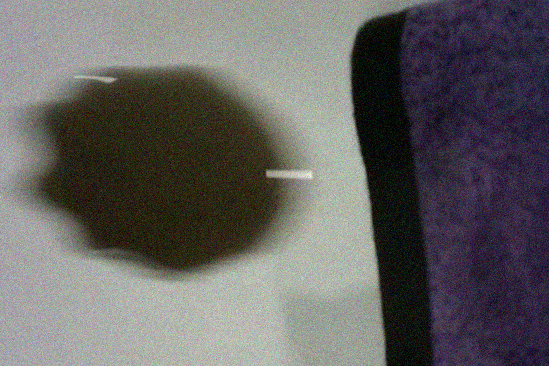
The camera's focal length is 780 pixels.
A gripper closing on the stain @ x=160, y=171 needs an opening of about 6.3 centimeters.
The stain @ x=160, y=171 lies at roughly 21.5 centimeters from the camera.
